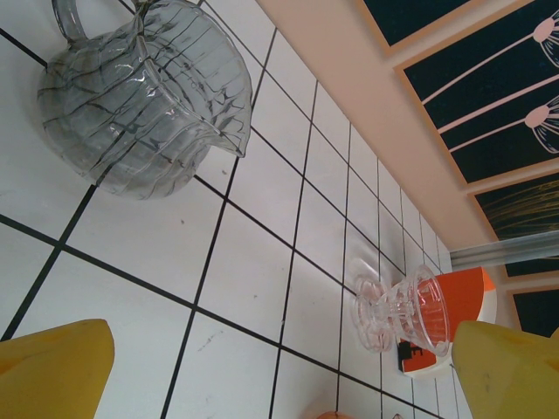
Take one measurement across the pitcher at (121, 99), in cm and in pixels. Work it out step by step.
Actual span ≈ 11.8 cm
Edge pixels: (38, 99), (250, 99)
Apparent span = 250 − 38 = 212 px
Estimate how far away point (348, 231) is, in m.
0.474
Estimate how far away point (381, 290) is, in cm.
48.6
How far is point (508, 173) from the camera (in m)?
0.647
